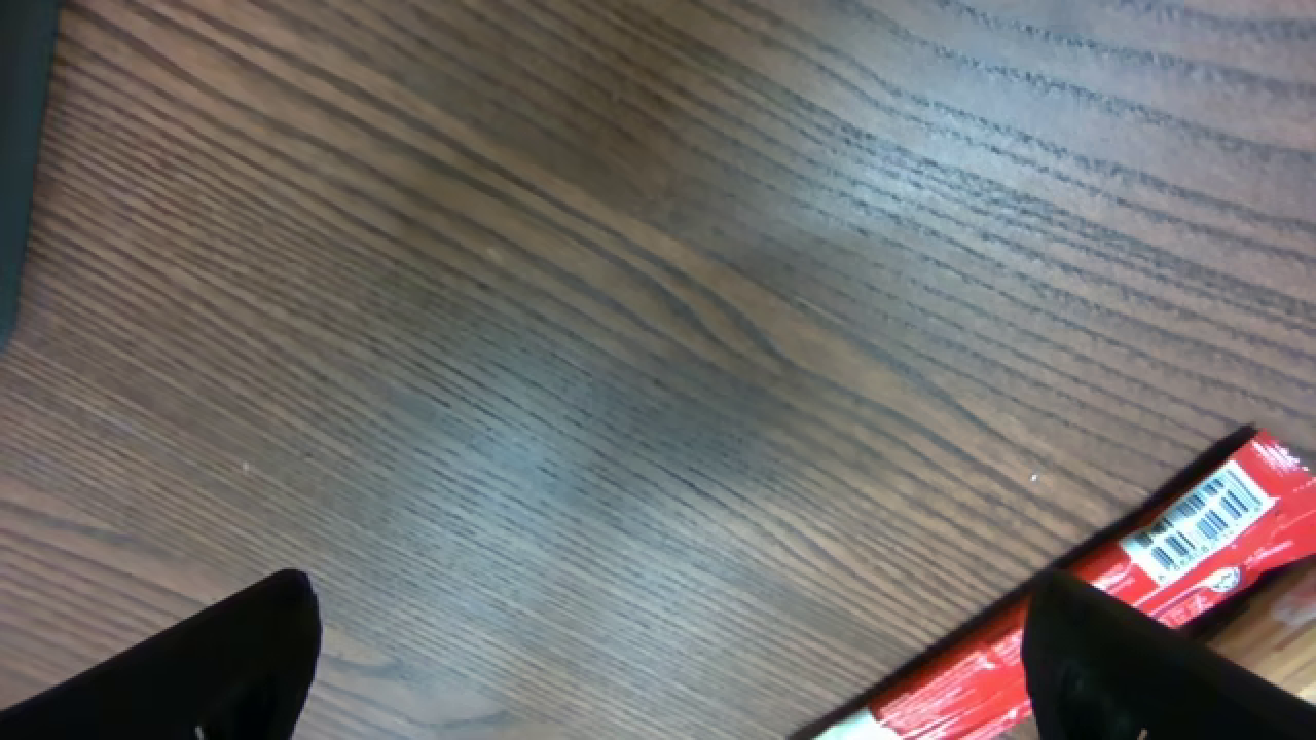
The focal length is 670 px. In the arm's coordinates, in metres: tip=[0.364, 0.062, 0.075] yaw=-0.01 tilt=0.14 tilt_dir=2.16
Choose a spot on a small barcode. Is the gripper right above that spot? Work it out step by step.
Small barcode: pixel (1208, 516)
Spot straight below the gripper: (682, 396)
Offset right in the image: about 0.132 m
Offset up in the image: about -0.024 m
Image right, in the arm's axes = (cos(yaw), sin(yaw)) = (cos(-0.01), sin(-0.01)) = (1.000, -0.010)
Image up, in the arm's axes = (-sin(yaw), cos(yaw)) = (0.010, 1.000)
Move = offset right * image right + offset up * image up = 0.132 * (1.000, -0.010) + (-0.024) * (0.010, 1.000) = (0.132, -0.025) m
Target = tip + move = (0.364, 0.062) + (0.132, -0.025) = (0.496, 0.037) m
Length of the move = sqrt(0.132^2 + (-0.025)^2) = 0.134 m
Lined up (within 0.02 m)? 0.134 >= 0.02, so no
